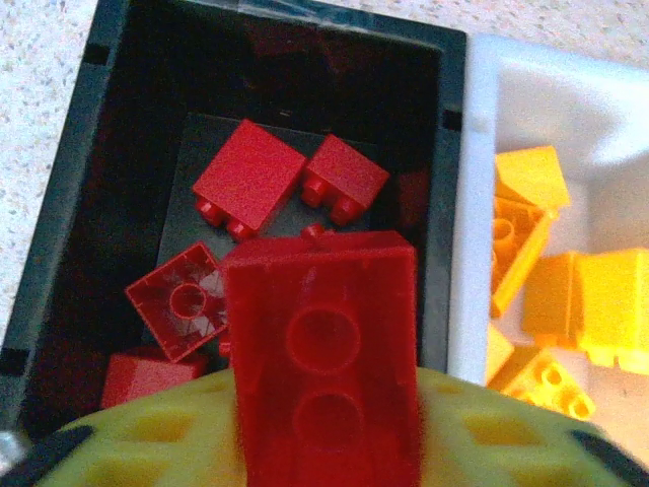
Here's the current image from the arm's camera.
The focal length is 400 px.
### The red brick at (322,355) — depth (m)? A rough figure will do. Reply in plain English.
In camera coordinates, the red brick at (322,355) has a depth of 0.07 m.

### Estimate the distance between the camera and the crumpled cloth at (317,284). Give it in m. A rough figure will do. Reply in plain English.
I'd need a view that shows the crumpled cloth, and this one doesn't.

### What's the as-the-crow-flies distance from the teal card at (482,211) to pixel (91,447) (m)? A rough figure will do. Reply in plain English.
I don't see the teal card anywhere in the frame.

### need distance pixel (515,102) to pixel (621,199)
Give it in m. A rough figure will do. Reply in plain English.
The vector from pixel (515,102) to pixel (621,199) has a length of 0.09 m.

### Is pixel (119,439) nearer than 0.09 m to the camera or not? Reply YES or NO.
YES.

